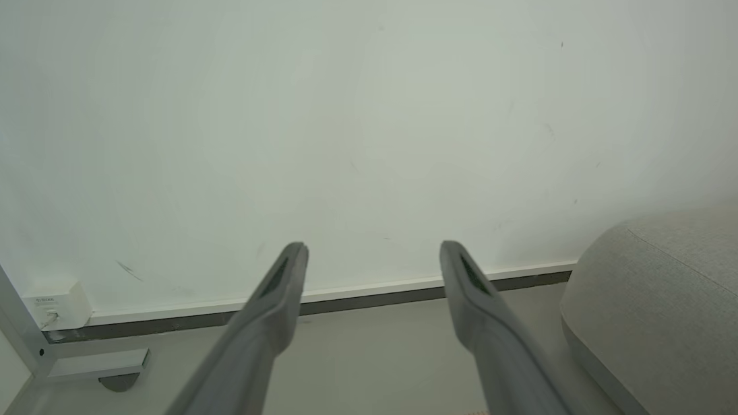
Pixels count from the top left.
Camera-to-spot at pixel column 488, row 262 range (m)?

about 0.845 m

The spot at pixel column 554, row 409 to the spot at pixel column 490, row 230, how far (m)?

about 0.794 m

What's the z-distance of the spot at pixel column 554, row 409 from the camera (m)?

about 0.054 m

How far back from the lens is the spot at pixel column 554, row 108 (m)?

about 0.697 m

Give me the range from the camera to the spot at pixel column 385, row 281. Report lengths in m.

about 0.807 m

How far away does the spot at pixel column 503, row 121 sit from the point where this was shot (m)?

about 0.686 m

